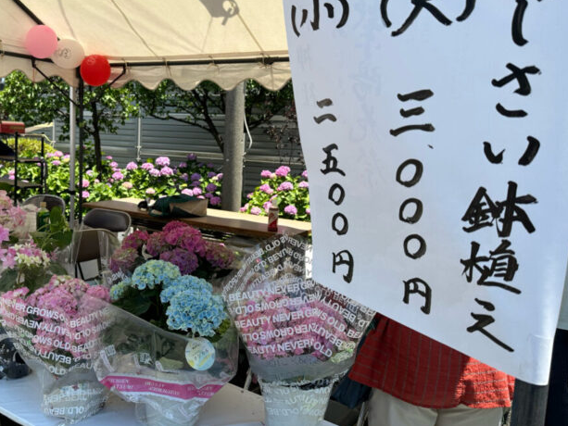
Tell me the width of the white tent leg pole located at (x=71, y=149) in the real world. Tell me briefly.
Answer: Around 0.04 m across.
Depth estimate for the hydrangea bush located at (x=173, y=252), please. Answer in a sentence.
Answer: It's roughly 1.65 m from the lens.
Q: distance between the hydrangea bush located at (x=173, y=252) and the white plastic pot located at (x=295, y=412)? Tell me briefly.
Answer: Best guess: 0.49 m.
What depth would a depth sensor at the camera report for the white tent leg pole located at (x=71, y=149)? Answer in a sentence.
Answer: That's 4.26 m.
